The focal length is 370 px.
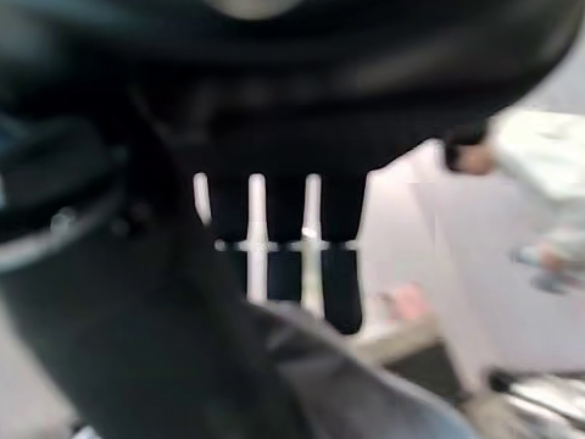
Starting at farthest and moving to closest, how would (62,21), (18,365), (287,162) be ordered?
(18,365) > (287,162) > (62,21)

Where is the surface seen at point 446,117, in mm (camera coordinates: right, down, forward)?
(29, -19, 72)

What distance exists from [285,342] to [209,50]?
6.6cm

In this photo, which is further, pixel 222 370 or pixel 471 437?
pixel 471 437

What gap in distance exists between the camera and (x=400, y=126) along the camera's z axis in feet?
0.25

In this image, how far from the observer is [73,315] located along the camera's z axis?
0.182 feet

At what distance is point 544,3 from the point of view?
0.05 m

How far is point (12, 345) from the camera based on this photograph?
0.864ft

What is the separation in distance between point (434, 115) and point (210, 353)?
60 millimetres

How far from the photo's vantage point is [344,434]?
0.276 ft

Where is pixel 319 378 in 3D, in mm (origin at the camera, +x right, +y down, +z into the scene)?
(7, 39, 87)

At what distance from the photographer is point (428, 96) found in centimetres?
6.6

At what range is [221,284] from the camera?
0.216 ft

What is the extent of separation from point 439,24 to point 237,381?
66 mm

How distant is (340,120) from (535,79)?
3.3cm

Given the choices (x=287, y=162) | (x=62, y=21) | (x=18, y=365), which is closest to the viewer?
(x=62, y=21)

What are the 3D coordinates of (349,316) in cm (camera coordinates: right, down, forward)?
(1.9, 3.4, 12.5)

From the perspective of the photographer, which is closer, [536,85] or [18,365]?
[536,85]

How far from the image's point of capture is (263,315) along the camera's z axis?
9.1 cm

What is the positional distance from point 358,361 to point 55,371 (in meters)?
0.07

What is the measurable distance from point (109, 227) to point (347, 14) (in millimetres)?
44

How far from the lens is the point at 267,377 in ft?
0.24
